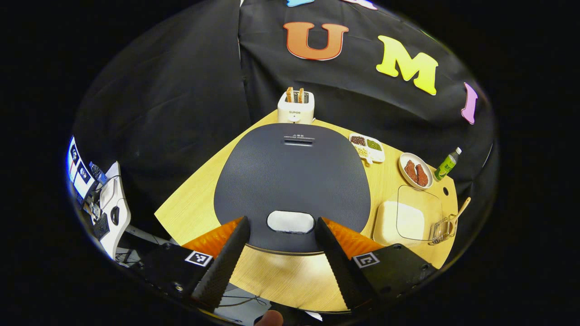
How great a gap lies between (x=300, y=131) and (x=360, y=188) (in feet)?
0.47

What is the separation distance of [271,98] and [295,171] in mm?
709

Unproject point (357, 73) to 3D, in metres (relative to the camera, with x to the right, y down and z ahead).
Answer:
(0.304, -0.453, 0.463)

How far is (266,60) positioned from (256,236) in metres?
0.81

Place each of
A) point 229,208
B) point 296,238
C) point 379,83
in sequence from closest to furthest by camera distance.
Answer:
1. point 296,238
2. point 229,208
3. point 379,83

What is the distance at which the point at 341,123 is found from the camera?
67.6 cm

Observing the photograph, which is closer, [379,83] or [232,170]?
[232,170]

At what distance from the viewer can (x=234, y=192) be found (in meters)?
0.17

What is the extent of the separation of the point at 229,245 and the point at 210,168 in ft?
1.27

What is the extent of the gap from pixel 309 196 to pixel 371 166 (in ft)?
1.20

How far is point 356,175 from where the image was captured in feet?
0.60

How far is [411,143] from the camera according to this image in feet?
1.79

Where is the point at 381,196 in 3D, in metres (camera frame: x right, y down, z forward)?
(0.267, 0.105, 0.344)

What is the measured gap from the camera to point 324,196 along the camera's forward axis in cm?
16.4

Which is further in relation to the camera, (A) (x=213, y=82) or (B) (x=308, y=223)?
(A) (x=213, y=82)

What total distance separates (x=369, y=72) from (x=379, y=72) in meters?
0.05

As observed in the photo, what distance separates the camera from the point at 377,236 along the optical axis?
0.23 metres

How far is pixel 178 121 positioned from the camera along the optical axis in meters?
0.56

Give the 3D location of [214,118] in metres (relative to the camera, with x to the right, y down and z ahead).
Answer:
(-0.431, -0.297, 0.719)

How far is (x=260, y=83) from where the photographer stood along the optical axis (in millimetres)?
680

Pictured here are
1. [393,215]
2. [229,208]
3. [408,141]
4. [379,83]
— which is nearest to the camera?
[229,208]

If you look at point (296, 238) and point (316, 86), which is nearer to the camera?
point (296, 238)

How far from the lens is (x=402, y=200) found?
0.31m
